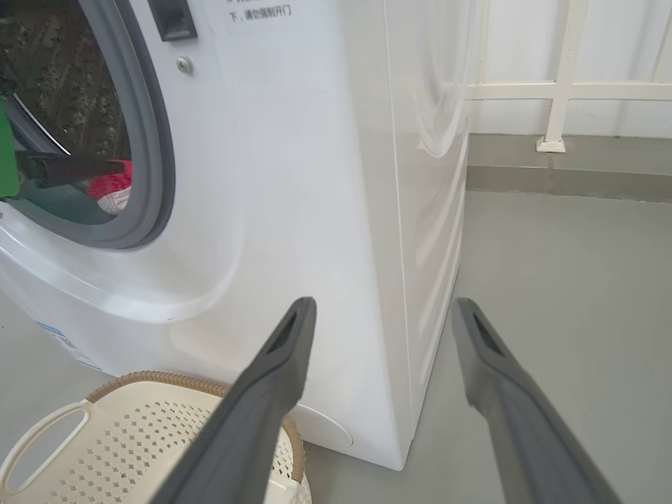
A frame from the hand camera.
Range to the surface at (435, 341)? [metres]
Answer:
approx. 0.453 m
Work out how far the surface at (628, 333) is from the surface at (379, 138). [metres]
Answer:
approx. 0.552 m
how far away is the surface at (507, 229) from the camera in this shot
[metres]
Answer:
approx. 0.715 m
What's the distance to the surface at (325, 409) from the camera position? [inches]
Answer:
approx. 13.4 in
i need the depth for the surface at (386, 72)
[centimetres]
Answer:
approx. 16.0 cm
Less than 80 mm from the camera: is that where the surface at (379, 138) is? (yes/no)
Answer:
no
